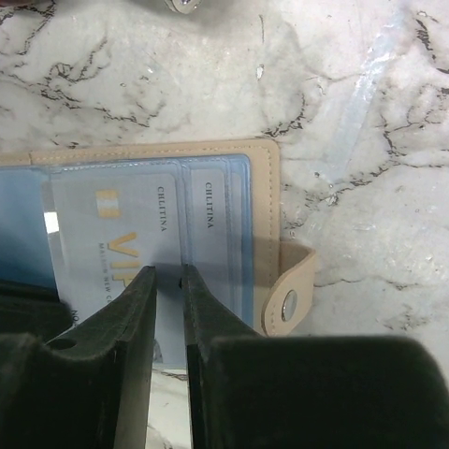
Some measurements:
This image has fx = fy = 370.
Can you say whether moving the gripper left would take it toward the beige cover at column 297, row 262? No
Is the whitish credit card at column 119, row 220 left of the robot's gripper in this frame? Yes
